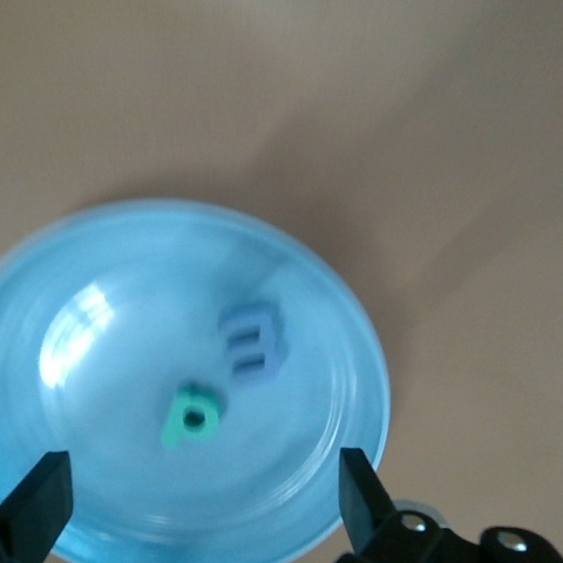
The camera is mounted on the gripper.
gripper translation to the blue plate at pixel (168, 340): Left 21 mm, then up 33 mm, then forward 50 mm
